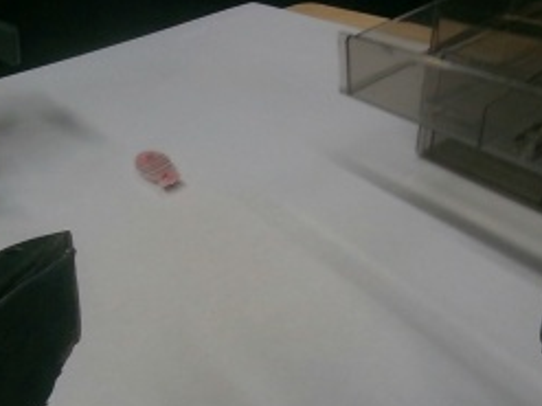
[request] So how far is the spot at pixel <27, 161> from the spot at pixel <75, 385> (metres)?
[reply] It comes to 0.220 m.
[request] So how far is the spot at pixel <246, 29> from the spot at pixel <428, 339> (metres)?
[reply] It comes to 0.464 m.
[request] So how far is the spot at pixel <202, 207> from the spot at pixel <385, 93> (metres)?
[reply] It comes to 0.128 m.
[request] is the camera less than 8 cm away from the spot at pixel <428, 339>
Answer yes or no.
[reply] No.
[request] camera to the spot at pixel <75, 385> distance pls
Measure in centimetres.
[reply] Estimated at 19.4 cm.
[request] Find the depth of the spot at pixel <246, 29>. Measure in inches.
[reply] Around 22.5 in.
